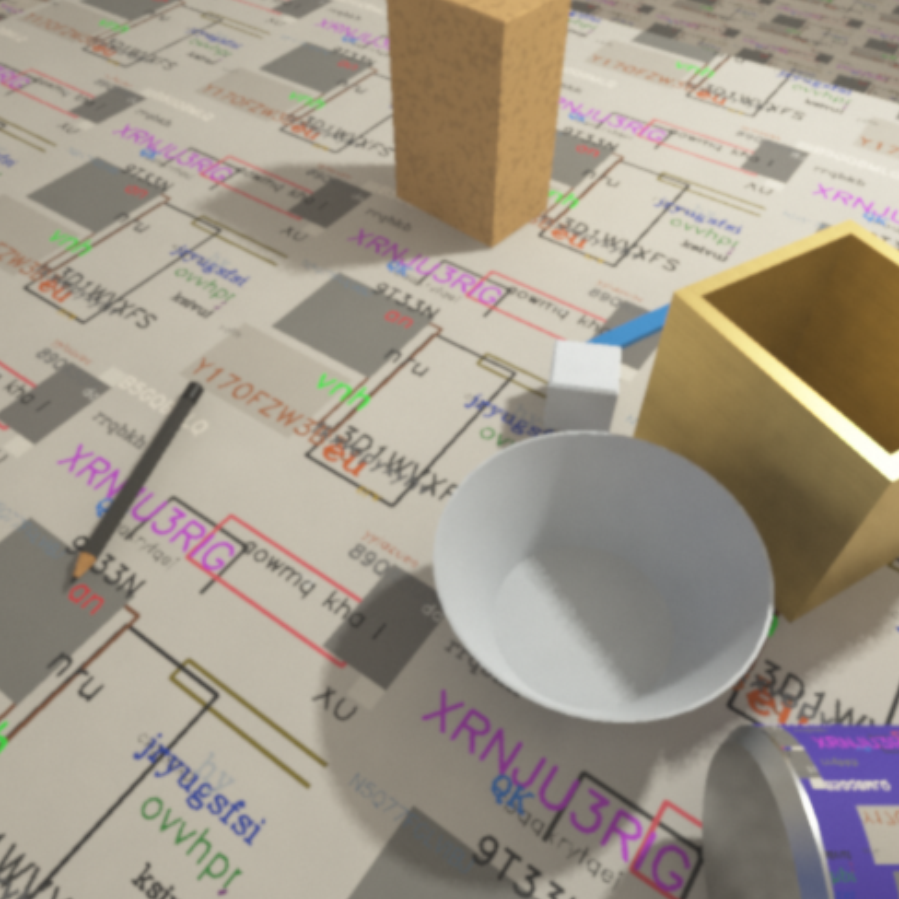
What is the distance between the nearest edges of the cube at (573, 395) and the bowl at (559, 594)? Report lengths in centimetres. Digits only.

4

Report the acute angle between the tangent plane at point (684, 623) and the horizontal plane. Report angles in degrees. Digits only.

65

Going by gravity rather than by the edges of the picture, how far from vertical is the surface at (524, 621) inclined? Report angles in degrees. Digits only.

90

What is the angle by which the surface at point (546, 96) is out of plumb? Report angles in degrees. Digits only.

0

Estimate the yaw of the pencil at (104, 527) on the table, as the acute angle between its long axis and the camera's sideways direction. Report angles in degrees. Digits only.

75

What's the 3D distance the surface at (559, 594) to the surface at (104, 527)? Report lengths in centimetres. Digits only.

17

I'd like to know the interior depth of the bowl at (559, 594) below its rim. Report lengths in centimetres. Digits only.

4

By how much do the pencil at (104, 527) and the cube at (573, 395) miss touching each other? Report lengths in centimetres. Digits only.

14

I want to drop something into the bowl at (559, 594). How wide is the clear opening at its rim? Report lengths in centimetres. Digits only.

10

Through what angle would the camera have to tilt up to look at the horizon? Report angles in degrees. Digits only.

50

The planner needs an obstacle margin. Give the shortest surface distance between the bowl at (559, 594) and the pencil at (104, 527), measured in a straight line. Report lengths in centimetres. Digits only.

13

